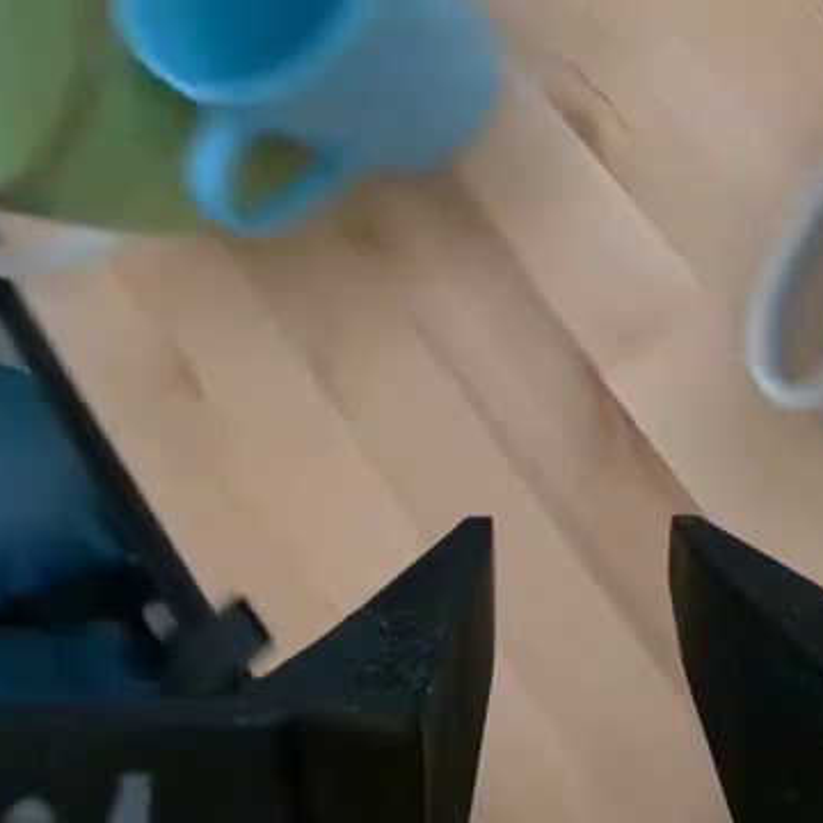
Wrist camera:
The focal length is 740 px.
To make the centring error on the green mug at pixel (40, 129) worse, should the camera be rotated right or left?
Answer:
right
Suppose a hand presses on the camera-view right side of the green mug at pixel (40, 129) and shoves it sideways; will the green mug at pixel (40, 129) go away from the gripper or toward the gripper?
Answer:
away from the gripper
